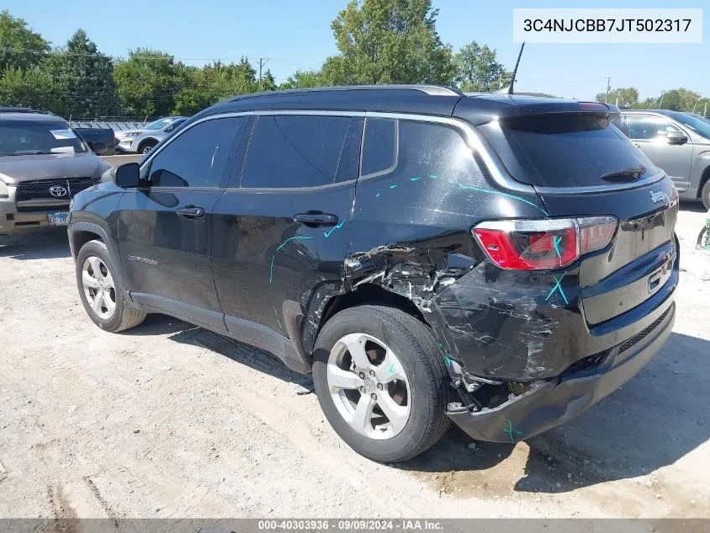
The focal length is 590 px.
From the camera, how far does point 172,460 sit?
3249 millimetres

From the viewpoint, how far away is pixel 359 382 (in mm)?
3119

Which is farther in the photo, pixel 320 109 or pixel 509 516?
pixel 320 109

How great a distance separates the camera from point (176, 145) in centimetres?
434

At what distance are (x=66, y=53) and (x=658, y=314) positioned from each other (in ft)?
222

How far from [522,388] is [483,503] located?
0.65 m

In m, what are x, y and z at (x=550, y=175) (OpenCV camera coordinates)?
(0.88, -0.41, 2.66)

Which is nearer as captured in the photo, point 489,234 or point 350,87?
point 489,234

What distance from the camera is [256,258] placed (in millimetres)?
3515

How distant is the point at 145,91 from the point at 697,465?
67931mm

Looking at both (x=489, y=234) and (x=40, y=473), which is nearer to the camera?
(x=489, y=234)

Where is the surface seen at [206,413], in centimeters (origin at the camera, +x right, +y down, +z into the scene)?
(-94, 93, 374)

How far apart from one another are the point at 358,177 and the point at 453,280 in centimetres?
81

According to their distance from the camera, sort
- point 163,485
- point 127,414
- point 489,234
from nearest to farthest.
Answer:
point 489,234
point 163,485
point 127,414

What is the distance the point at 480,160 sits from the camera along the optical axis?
2.68 m

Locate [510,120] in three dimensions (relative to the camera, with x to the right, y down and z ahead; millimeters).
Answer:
(724, -679, 2756)

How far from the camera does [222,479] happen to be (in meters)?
3.07

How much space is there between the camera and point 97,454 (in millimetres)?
3315

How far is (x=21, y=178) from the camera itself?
7.71 m

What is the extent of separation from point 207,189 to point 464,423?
89.3 inches

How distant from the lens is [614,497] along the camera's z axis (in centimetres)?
286

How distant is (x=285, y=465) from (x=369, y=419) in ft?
1.71

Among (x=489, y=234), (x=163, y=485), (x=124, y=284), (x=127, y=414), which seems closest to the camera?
(x=489, y=234)
